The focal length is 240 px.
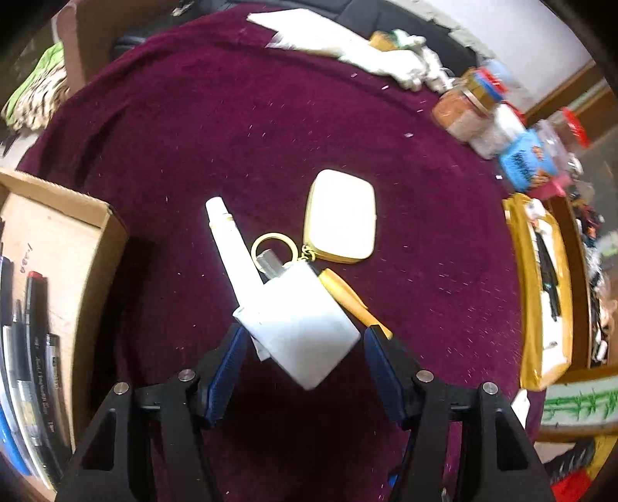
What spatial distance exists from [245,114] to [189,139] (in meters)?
0.059

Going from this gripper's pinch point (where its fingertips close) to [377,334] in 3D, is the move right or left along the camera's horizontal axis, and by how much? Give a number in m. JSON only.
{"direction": "right", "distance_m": 0.033}

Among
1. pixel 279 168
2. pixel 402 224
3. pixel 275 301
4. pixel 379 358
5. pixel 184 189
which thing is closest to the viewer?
pixel 379 358

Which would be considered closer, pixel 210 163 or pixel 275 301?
pixel 275 301

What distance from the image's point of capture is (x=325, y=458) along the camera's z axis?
0.126 meters

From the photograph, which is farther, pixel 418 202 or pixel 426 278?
pixel 418 202

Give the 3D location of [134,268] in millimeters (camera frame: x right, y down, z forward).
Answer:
(-110, 1, 124)

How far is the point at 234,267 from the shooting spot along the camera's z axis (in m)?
0.133

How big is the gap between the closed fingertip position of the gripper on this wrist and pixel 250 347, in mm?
37

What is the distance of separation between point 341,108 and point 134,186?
0.725 feet

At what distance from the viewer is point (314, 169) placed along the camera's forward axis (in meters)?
0.184

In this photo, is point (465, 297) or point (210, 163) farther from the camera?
point (465, 297)

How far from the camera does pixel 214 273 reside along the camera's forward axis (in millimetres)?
140

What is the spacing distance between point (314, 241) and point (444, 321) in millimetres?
144

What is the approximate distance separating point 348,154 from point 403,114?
0.154 metres

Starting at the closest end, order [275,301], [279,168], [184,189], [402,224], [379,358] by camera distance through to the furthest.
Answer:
[379,358] < [275,301] < [184,189] < [279,168] < [402,224]

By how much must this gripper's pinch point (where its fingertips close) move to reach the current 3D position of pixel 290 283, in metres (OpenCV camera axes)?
(-0.008, -0.026, -0.008)

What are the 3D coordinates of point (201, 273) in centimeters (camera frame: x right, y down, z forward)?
(-6.5, 0.5, 13.7)

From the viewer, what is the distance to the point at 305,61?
238 millimetres

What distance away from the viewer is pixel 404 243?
0.193 metres

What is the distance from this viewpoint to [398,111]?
0.259m

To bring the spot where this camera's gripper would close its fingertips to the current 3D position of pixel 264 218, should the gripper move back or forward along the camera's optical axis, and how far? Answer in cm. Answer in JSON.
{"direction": "forward", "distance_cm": 2.9}

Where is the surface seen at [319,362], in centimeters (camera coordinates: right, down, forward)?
(0.7, 5.1, 11.9)

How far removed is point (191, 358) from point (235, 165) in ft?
0.459

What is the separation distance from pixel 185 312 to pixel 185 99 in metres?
0.202

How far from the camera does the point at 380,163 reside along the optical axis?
212 millimetres

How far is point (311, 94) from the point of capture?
8.46 inches
